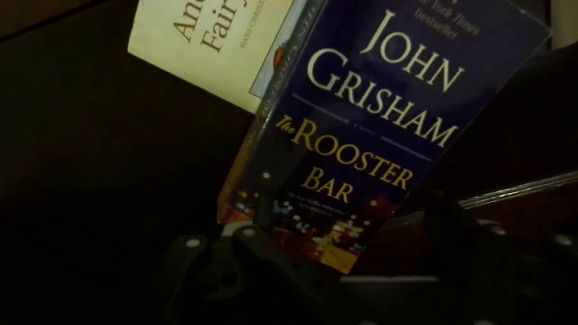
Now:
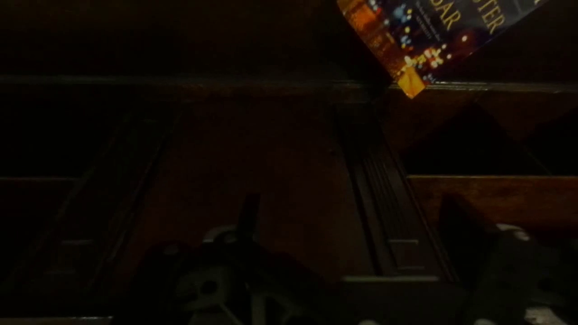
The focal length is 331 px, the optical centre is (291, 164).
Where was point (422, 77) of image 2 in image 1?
[349, 249]
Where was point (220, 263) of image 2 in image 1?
on the gripper
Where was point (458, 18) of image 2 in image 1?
[351, 189]
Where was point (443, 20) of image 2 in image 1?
[334, 196]
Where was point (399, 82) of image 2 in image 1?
[323, 260]
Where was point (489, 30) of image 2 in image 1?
[400, 187]
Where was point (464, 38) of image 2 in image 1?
[373, 202]
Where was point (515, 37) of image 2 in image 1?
[460, 151]
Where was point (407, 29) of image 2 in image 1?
[296, 216]
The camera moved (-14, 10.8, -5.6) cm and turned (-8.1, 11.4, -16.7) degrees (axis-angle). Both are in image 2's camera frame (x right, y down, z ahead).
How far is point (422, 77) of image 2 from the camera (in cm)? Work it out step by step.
In image 1: (349, 249)
Lens distortion: small
Corrected for the turn = (349, 249) rotated by (8.1, -11.4, 16.7) degrees = (264, 204)
Parallax in x = 264 - 422 = -158 px
Pixels from centre = 264 - 291 = -27 px
Depth = (focal length * move right - pixels from centre * move ahead) / parallax = (331 * (-14) - (-27) * (-5.6)) / (-158) = (-4634 - 151.2) / (-158) = -4785.2 / (-158) = 30.3 cm
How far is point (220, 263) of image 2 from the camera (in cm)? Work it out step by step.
In image 1: it moves with the camera, so can't triangulate
Depth ~ 10.2 cm
